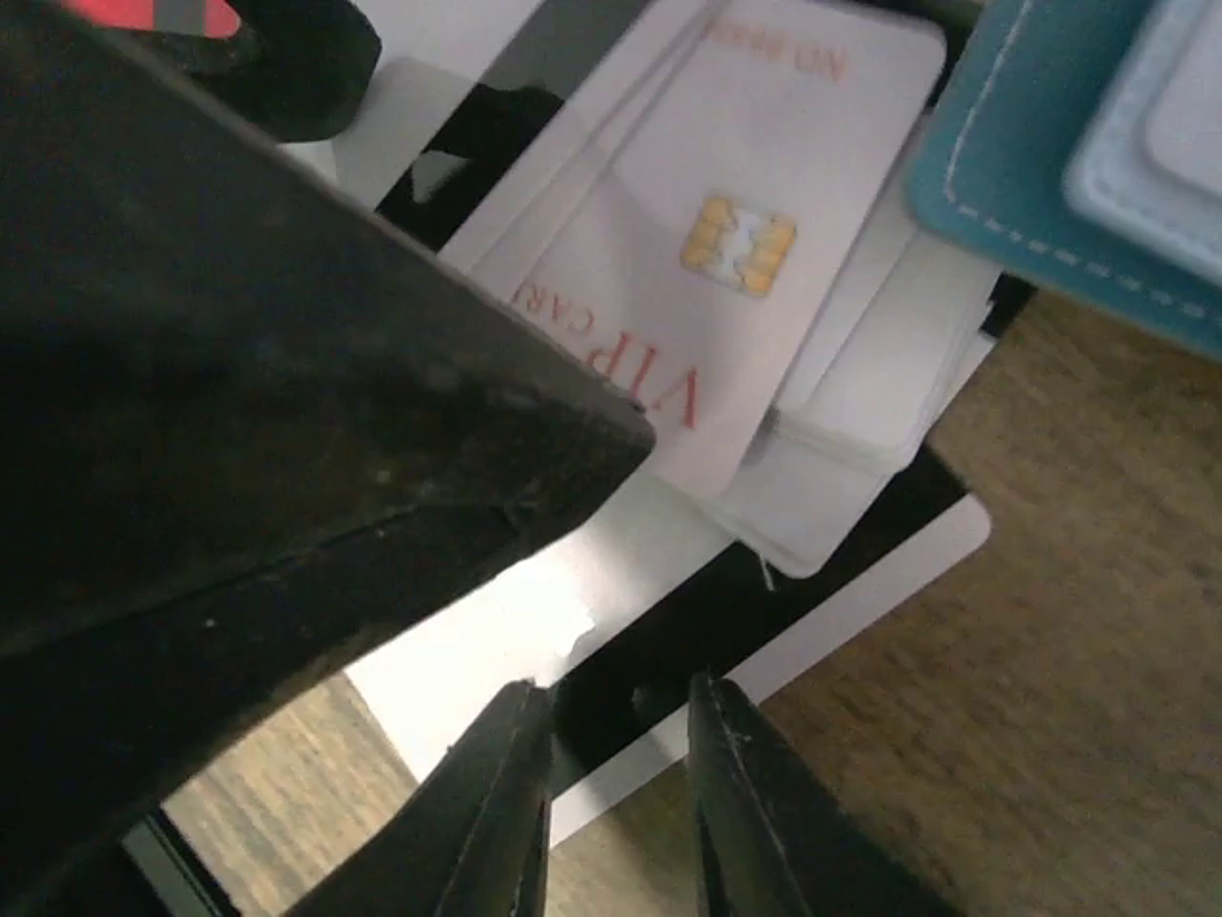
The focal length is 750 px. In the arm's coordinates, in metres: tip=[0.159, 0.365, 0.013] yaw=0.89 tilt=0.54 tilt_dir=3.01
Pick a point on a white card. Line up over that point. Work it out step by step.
White card: pixel (871, 409)
Going straight down, the gripper lands at: (630, 715)
Offset right in the image ≈ 0.031 m
Offset up in the image ≈ 0.040 m
Image right, in the arm's axes = (cos(yaw), sin(yaw)) = (cos(0.89), sin(0.89)) = (0.629, 0.777)
Image up, in the arm's axes = (-sin(yaw), cos(yaw)) = (-0.777, 0.629)
Move = offset right * image right + offset up * image up = 0.031 * (0.629, 0.777) + 0.040 * (-0.777, 0.629) = (-0.012, 0.049) m
Target = tip + move = (0.159, 0.365) + (-0.012, 0.049) = (0.147, 0.414) m
Length of the move = sqrt((-0.012)^2 + 0.049^2) = 0.050 m
Lined up before moving (within 0.02 m)? 0.050 >= 0.02, so no
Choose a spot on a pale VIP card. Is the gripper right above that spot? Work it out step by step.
Pale VIP card: pixel (684, 281)
Going straight down, the gripper lands at: (630, 715)
Offset right in the image ≈ 0.009 m
Offset up in the image ≈ 0.055 m
Image right, in the arm's axes = (cos(yaw), sin(yaw)) = (cos(0.89), sin(0.89)) = (0.629, 0.777)
Image up, in the arm's axes = (-sin(yaw), cos(yaw)) = (-0.777, 0.629)
Move = offset right * image right + offset up * image up = 0.009 * (0.629, 0.777) + 0.055 * (-0.777, 0.629) = (-0.037, 0.042) m
Target = tip + move = (0.159, 0.365) + (-0.037, 0.042) = (0.122, 0.407) m
Length of the move = sqrt((-0.037)^2 + 0.042^2) = 0.056 m
Lined up (within 0.02 m)? 0.056 >= 0.02, so no
